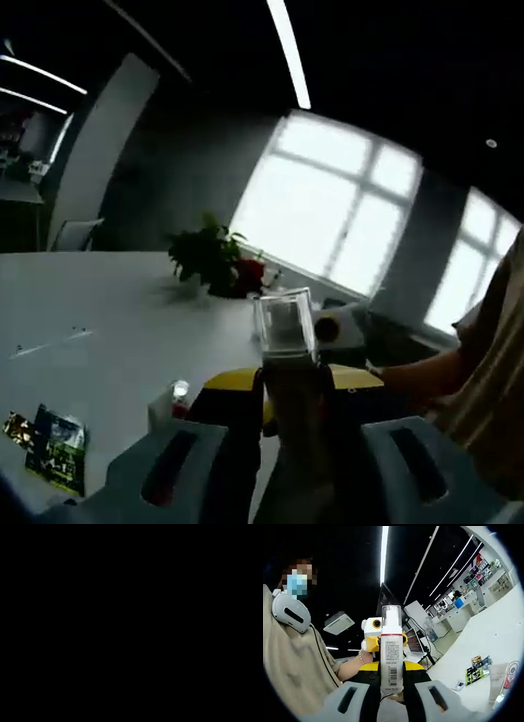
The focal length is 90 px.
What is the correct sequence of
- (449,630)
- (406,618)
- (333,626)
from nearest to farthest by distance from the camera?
(406,618)
(333,626)
(449,630)

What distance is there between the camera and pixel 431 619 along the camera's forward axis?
356.9 centimetres

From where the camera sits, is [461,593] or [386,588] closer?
[386,588]

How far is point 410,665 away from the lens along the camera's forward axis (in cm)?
9.2

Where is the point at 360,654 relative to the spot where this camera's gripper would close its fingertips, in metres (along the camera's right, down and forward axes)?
(-0.121, 0.050, 0.139)

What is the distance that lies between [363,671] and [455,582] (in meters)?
6.290

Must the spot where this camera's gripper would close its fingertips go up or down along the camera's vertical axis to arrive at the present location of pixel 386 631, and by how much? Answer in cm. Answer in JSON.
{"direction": "up", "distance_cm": 4.6}

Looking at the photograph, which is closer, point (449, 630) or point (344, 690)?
point (344, 690)

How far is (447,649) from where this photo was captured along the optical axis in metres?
1.987

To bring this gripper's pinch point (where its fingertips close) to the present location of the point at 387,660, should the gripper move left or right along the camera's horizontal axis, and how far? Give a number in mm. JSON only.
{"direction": "left", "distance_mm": 18}

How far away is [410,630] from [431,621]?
3244mm

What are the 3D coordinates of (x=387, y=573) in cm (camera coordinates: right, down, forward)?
(-16.0, -147.7, 218.9)

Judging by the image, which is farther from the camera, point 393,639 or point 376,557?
point 376,557

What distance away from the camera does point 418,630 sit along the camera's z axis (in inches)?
168.39

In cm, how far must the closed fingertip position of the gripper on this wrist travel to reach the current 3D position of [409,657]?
77.7

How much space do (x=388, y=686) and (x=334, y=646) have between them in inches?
188.12

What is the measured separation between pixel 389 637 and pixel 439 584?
582.4 centimetres

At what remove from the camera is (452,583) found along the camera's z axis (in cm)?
435.1

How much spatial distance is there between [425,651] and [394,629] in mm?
698

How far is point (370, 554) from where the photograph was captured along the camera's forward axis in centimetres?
136.2

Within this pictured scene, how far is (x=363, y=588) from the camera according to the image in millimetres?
2160

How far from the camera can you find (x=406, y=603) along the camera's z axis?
4.749 metres

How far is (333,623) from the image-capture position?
7.229 feet

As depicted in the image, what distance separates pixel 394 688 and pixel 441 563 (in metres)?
4.296

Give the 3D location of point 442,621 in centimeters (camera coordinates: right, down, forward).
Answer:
(220.6, -11.6, 331.0)

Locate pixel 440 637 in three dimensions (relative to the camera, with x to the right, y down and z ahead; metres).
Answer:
(2.120, 0.588, 3.357)

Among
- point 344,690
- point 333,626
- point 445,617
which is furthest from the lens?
point 445,617
